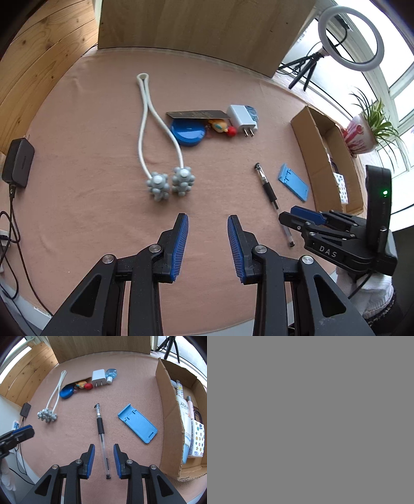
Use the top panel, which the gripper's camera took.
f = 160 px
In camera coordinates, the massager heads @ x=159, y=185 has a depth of 6.5 in.
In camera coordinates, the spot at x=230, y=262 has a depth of 7.4 in.
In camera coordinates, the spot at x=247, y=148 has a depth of 10.7 in.
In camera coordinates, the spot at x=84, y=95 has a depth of 8.2 in.
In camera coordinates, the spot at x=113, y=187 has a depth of 7.0 in.
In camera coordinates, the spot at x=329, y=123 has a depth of 14.1 in.
